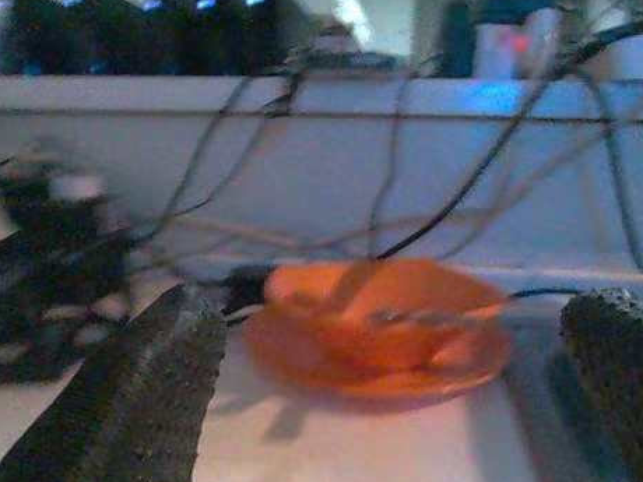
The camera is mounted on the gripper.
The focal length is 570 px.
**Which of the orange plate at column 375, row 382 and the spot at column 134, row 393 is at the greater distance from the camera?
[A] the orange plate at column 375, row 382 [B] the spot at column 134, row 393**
[A]

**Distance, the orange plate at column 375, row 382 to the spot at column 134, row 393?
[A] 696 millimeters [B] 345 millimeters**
[B]

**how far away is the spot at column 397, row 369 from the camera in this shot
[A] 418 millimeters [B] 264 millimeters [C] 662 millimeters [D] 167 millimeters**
[A]

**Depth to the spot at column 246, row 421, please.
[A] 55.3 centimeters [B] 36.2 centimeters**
[B]

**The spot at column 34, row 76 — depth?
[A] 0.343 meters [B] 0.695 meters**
[B]

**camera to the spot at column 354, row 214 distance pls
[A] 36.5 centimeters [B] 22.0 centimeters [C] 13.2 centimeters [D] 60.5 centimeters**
[D]

